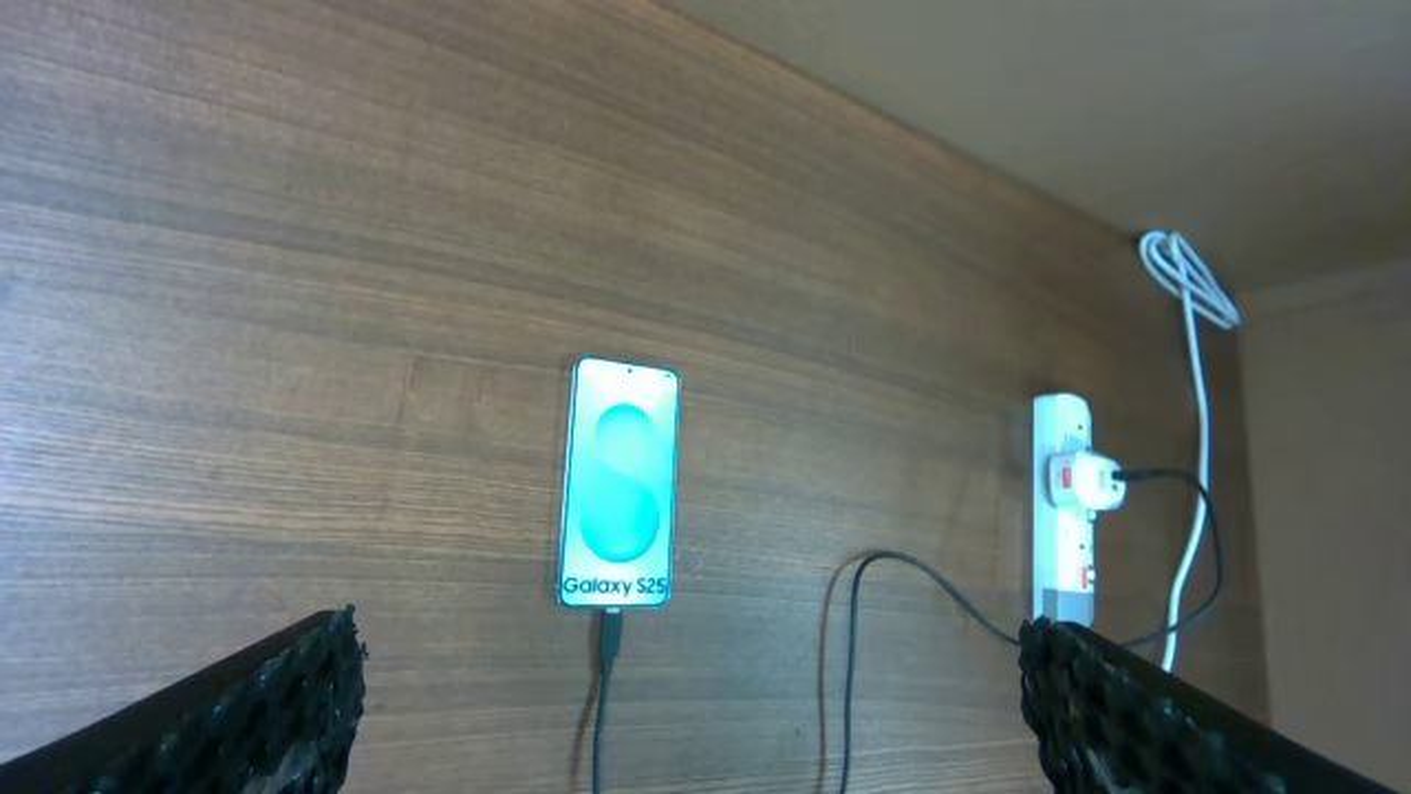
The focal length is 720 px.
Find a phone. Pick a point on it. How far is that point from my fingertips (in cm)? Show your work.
Where the fingertips would meet: at (699, 651), depth ≈ 9.5 cm
Phone: at (625, 398), depth ≈ 43.8 cm
Ahead = object depth − fingertip depth = 43.8 − 9.5 = 34.3 cm
Right of the fingertips ≈ -4.9 cm
Down from the fingertips ≈ -3.4 cm
Straight-line distance = √(ahead² + right² + down²) = √(34.3² + (-4.9)² + (-3.4)²) = 34.8 cm
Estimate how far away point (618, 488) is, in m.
0.428
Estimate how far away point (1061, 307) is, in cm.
70.8
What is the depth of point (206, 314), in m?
0.340
